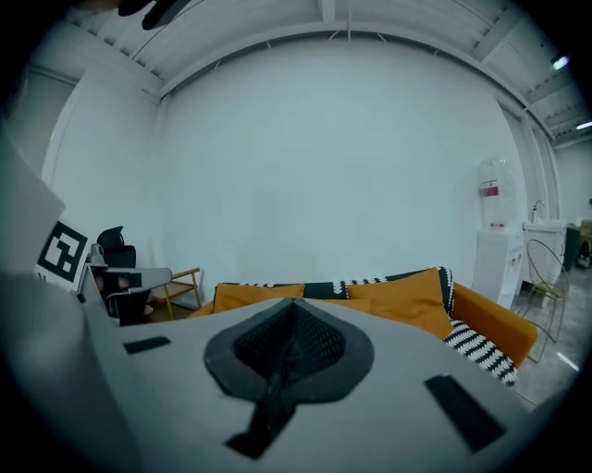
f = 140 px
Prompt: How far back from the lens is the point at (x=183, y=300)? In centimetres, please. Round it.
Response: Depth: 96 cm.

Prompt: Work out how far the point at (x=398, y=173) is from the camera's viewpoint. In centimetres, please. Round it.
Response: About 64 cm.

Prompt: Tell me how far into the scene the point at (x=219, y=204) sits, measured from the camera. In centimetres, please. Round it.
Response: It's about 83 cm away.

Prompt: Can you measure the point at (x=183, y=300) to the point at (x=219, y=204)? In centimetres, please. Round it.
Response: Roughly 93 cm in a straight line.

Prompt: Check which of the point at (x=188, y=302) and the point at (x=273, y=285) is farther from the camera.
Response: The farther one is the point at (x=188, y=302).

